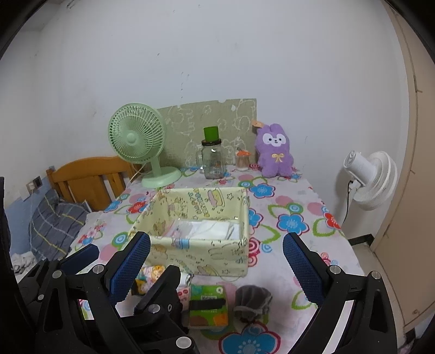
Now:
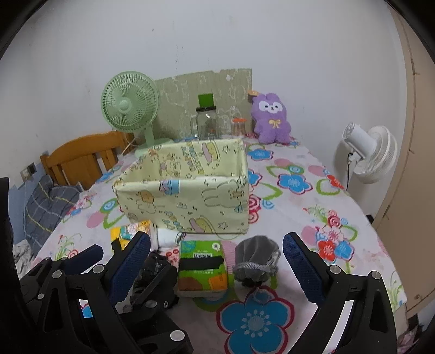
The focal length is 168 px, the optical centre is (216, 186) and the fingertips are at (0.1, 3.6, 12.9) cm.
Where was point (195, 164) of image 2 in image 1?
[201, 208]
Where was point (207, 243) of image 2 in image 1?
[212, 288]
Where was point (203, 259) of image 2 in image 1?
[208, 301]
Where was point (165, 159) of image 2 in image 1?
[173, 201]
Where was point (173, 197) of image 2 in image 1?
[183, 250]
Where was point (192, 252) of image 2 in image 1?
[200, 295]
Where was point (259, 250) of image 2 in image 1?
[254, 298]
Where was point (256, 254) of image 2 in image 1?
[251, 301]
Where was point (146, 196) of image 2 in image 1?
[159, 247]
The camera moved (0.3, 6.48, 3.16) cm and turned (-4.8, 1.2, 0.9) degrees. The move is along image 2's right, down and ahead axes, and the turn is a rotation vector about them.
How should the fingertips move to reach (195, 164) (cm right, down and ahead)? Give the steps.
Same point in image 1: (201, 208)
Lens distortion: small
Without the rotation = (201, 208) rotated by (4.8, -1.2, -0.9) degrees = (198, 194)
Disparity in y = 194 - 164 = 30 px
Pixels from centre = 194 - 186 = 8 px
Depth = (focal length * move down - pixels from centre * move ahead) / disparity = (168 * 6.48 - 8 * 3.16) / 30 = (1088.64 - 25.28) / 30 = 1063.36 / 30 = 35.4 cm
Right of the camera: about -4.4 cm
Down from the camera: about -4.8 cm
Offset = (right, down, depth) - fingertips = (-4.4, -4.8, 35.4) - (0.1, 3.6, 12.9) = (-4.5, -8.4, 22.5) cm
Between the fingers? no
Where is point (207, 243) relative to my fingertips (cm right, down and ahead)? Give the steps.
Same point in image 1: (212, 288)
Lens distortion: too large to triangulate
Depth by eye: about 21.0 cm
Right of the camera: about -1.1 cm
Down from the camera: about 7.4 cm
Offset = (right, down, depth) - fingertips = (-1.1, 7.4, 21.0) - (0.1, 3.6, 12.9) = (-1.2, 3.8, 8.1) cm
Between the fingers? no
